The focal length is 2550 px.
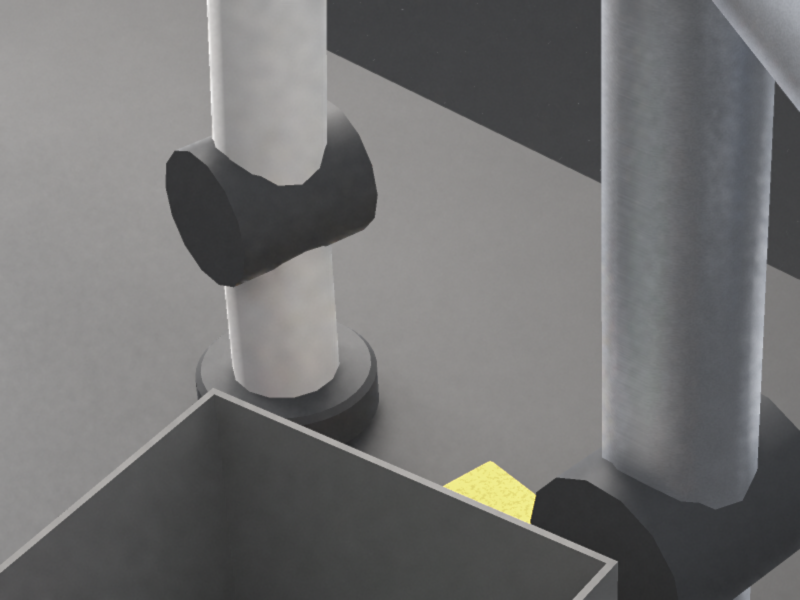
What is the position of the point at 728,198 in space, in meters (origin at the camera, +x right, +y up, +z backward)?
(0.159, 0.049, -1.233)

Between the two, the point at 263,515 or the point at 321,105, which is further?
the point at 321,105

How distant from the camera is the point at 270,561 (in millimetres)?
1447

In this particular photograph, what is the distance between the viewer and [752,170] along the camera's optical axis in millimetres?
1234

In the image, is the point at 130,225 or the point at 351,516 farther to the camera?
the point at 130,225

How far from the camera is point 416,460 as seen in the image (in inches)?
66.43

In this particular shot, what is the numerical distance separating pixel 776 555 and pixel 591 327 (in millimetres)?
432

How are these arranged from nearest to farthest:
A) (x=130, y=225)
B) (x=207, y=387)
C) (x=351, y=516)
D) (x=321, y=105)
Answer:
(x=351, y=516)
(x=321, y=105)
(x=207, y=387)
(x=130, y=225)

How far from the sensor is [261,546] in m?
1.445

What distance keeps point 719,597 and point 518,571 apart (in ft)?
0.388

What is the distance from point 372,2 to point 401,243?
1.826 meters

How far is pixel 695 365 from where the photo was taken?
1.289m

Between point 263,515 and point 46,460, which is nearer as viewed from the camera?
point 263,515

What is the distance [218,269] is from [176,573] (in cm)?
26.4

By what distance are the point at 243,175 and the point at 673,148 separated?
431 mm

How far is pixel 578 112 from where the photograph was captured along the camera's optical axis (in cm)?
341.3

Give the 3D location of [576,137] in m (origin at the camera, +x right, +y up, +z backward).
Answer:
(0.232, 0.214, -3.363)

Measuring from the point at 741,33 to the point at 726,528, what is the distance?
333 millimetres

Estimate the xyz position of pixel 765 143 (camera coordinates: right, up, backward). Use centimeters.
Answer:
(17.7, 7.6, -123.7)

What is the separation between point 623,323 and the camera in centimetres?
129.2

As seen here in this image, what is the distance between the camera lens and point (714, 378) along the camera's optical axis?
51.01 inches

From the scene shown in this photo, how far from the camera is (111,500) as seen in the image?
1.348 metres

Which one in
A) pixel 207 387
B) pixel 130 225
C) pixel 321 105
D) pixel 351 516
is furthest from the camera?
pixel 130 225
